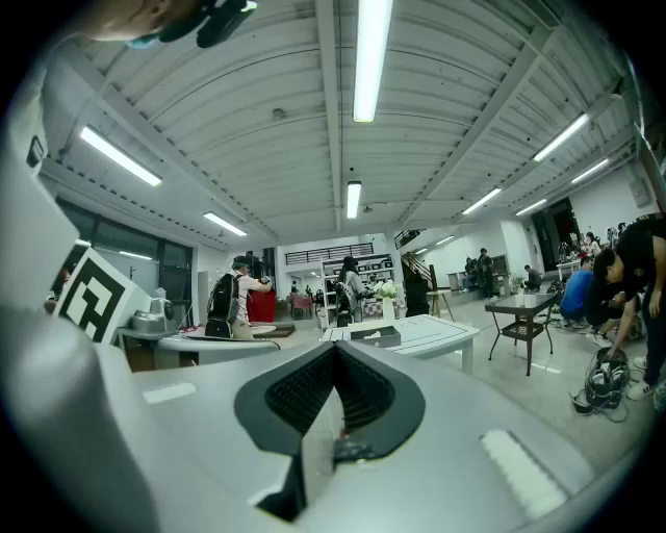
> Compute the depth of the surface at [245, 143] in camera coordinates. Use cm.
About 144.4 cm from the camera.
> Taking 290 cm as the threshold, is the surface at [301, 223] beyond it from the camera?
yes
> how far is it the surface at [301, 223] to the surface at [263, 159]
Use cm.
Close to 219.6 cm.
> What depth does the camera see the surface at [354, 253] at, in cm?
I'd say 417.3 cm.
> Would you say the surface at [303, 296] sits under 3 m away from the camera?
no
